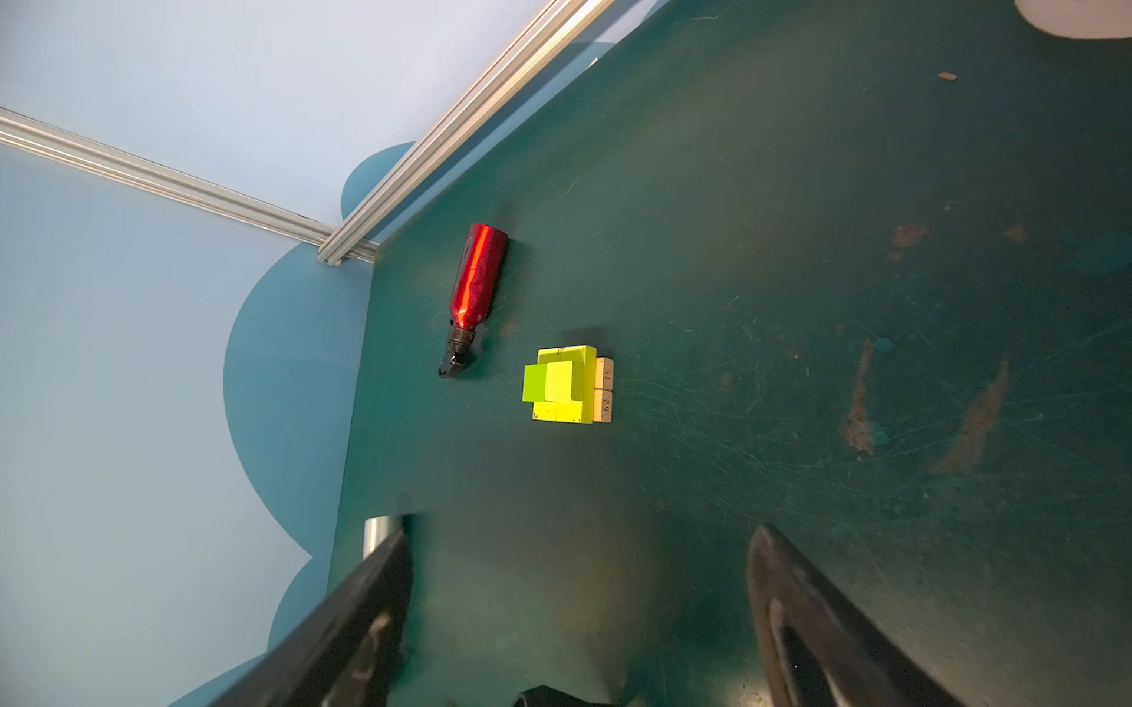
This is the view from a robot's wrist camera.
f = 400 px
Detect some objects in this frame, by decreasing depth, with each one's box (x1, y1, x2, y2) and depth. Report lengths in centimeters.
red metal bottle: [438, 224, 508, 377]; 46.9 cm
yellow-green block: [522, 364, 547, 403]; 34.8 cm
wooden block: [594, 358, 614, 391]; 33.8 cm
wooden block: [593, 389, 613, 423]; 33.2 cm
yellow-green block: [541, 361, 581, 403]; 32.5 cm

